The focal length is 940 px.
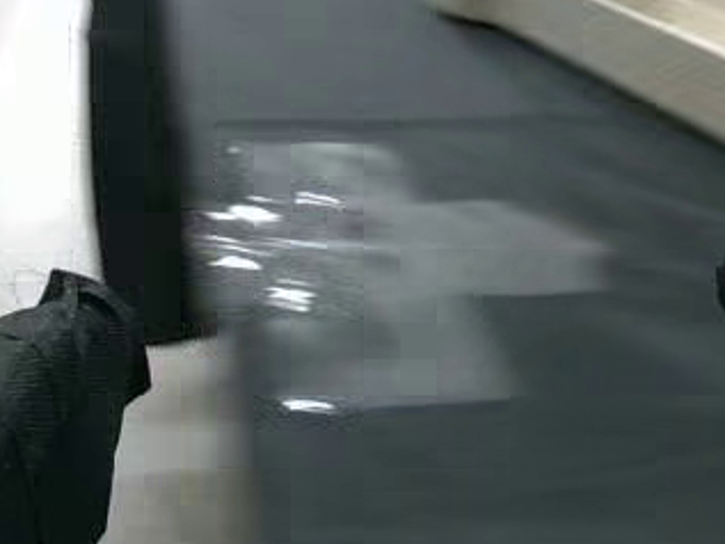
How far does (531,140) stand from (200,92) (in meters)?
0.14

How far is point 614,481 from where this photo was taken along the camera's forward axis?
222 mm

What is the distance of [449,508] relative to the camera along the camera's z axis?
0.21m

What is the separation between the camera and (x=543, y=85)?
1.392 feet

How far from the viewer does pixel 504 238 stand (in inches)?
12.23

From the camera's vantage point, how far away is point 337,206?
319 mm

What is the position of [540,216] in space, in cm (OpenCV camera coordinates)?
(6.2, -2.0, 32.4)

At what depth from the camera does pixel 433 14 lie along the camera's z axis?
0.49 meters

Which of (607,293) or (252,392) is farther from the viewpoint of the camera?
(607,293)

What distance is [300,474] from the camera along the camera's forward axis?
216 mm

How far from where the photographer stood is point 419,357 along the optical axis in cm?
25.6

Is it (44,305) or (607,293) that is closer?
(44,305)

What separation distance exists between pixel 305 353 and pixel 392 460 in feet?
0.15

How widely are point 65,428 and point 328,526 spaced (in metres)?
0.13

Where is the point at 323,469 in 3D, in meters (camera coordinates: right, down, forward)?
(-0.009, 0.046, 0.218)

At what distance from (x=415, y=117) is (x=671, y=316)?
0.15 metres

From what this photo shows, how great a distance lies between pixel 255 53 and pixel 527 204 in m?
0.16

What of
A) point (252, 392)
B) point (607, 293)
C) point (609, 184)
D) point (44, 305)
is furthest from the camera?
point (609, 184)

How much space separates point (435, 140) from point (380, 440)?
16.9 cm

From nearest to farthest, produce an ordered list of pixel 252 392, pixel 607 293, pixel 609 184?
pixel 252 392, pixel 607 293, pixel 609 184

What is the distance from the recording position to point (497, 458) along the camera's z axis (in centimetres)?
22.5

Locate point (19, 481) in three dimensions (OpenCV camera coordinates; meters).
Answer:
(-0.027, 0.016, 0.074)
